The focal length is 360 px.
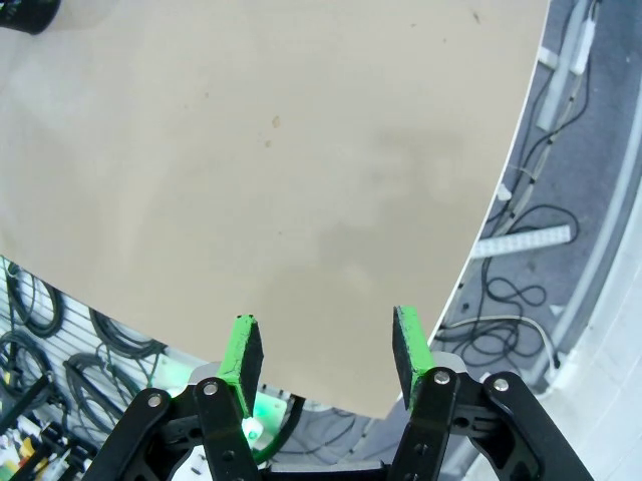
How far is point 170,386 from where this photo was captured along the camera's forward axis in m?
0.583

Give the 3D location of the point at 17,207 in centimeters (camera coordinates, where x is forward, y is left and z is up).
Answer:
(39.1, 43.8, 5.7)

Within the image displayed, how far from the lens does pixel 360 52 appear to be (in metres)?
0.309

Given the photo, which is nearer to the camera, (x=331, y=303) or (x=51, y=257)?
(x=331, y=303)

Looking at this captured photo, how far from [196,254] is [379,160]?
0.702 ft

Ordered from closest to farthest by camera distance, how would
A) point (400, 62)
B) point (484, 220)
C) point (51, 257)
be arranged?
point (400, 62), point (484, 220), point (51, 257)

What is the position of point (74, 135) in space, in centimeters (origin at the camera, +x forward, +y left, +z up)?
(35.6, 30.0, 13.6)

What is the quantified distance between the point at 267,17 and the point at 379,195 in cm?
21.2

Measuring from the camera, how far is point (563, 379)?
3.938ft

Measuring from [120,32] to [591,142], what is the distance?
1491mm

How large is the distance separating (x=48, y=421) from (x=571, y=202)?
1839mm

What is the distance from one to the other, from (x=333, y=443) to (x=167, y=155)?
55.21 inches

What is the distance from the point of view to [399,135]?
12.83 inches

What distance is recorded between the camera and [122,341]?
578mm

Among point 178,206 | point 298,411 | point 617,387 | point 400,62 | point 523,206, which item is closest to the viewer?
point 400,62

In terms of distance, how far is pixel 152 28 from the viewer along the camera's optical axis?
317mm

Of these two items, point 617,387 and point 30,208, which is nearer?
point 30,208

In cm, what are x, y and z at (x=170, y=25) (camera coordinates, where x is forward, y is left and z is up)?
(31.5, 16.3, 23.8)

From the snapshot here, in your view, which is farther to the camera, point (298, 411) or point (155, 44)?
point (298, 411)

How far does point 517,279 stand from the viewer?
4.129ft

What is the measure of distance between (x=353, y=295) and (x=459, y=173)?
16.2 centimetres

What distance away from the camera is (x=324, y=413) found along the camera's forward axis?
134.9 centimetres

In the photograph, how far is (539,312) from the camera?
1280 millimetres
